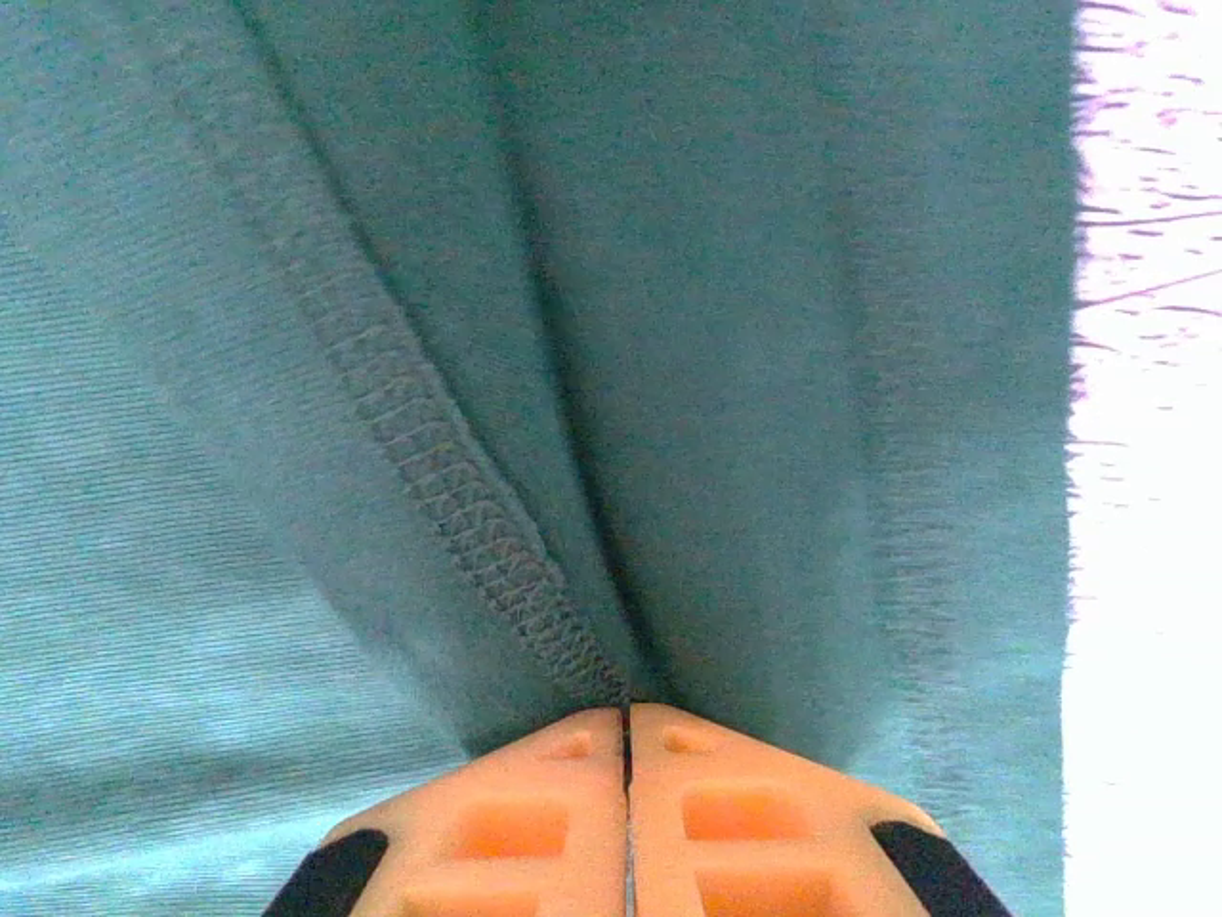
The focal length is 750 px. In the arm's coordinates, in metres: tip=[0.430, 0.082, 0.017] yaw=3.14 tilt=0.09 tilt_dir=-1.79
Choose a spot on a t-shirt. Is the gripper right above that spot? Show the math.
T-shirt: pixel (726, 383)
Going straight down, the gripper lands at: (625, 731)
Offset right in the image ≈ 0.012 m
Offset up in the image ≈ 0.045 m
Image right, in the arm's axes = (cos(yaw), sin(yaw)) = (cos(3.14), sin(3.14)) = (-1.000, 0.002)
Image up, in the arm's axes = (-sin(yaw), cos(yaw)) = (-0.002, -1.000)
Move = offset right × image right + offset up × image up = 0.012 × (-1.000, 0.002) + 0.045 × (-0.002, -1.000) = (-0.012, -0.045) m
Goal = tip + move = (0.430, 0.082) + (-0.012, -0.045) = (0.418, 0.037) m
Length of the move = √((-0.012)² + (-0.045)²) = 0.047 m
Lined up (within 0.02 m)? 0.047 ≥ 0.02, so no
